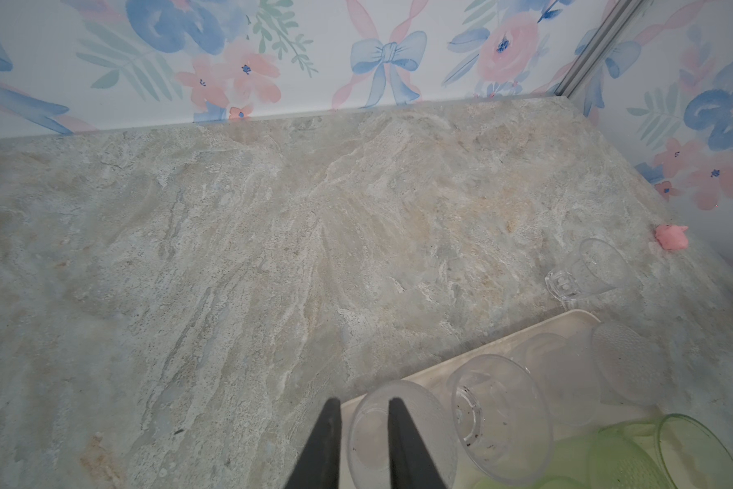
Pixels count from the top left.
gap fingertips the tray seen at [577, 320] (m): 0.403
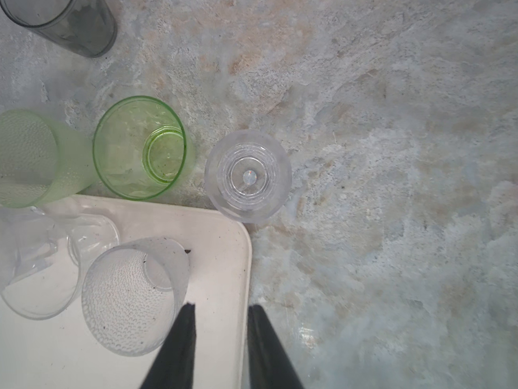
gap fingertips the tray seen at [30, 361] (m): 0.315
